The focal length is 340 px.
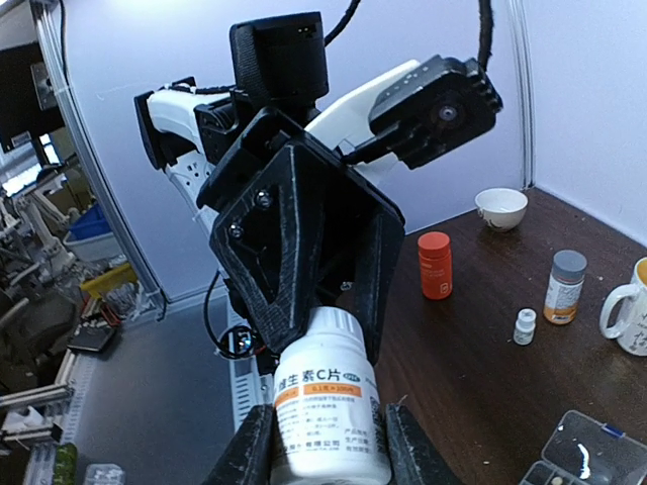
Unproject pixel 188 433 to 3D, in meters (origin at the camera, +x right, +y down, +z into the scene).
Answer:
(-0.208, 0.288, 0.426)

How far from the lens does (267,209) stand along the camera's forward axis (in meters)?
0.143

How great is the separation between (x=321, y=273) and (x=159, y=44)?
591 millimetres

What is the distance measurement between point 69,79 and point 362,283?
69.5 cm

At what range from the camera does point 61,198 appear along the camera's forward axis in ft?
10.280

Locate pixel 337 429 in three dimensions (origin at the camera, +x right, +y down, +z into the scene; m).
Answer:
(0.002, 0.046, 0.075)

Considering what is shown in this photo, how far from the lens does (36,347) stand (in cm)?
126.7

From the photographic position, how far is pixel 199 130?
277 mm

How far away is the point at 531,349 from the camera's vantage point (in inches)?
16.60

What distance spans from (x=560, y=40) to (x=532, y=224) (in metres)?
0.443

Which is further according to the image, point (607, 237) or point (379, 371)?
point (607, 237)

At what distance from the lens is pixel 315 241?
122 mm

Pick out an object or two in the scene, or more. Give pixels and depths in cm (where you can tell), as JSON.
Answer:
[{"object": "orange-banded label", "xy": [324, 399], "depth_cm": 8.3}, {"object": "flat clear plastic pill box", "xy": [591, 456]}]

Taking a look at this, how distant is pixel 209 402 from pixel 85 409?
28.7cm

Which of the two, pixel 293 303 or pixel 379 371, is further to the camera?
pixel 379 371

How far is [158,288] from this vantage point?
2.326ft

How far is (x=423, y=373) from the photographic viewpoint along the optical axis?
0.447 metres

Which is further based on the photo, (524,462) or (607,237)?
(607,237)
